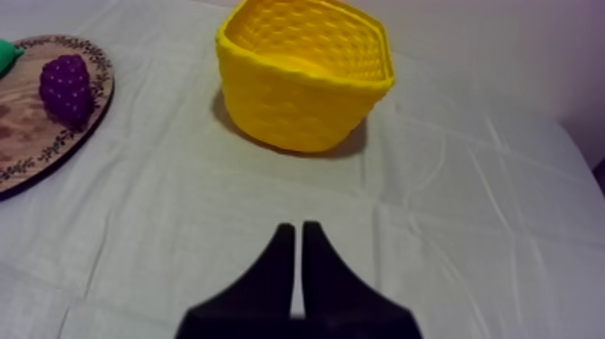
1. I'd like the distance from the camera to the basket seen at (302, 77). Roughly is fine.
Roughly 29 centimetres.
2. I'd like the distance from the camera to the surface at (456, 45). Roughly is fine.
Roughly 61 centimetres.
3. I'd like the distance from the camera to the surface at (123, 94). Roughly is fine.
Roughly 37 centimetres.
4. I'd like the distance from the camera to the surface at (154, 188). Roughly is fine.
Roughly 30 centimetres.
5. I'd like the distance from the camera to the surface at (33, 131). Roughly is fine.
Roughly 29 centimetres.
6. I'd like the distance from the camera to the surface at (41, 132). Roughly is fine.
Roughly 29 centimetres.
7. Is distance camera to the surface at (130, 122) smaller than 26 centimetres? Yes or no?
No.
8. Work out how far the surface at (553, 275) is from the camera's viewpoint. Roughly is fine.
Roughly 36 centimetres.
